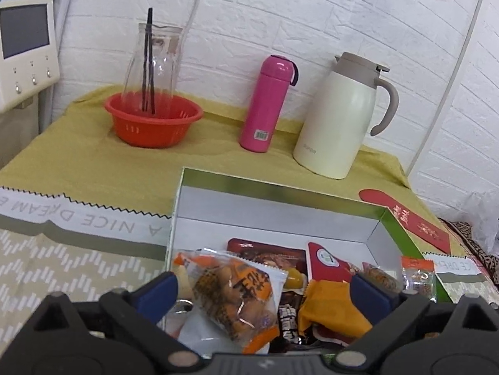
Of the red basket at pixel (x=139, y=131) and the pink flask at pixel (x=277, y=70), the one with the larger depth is the pink flask.
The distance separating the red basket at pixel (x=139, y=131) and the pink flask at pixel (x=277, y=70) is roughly 276 mm.
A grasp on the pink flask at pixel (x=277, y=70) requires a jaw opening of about 61 mm.
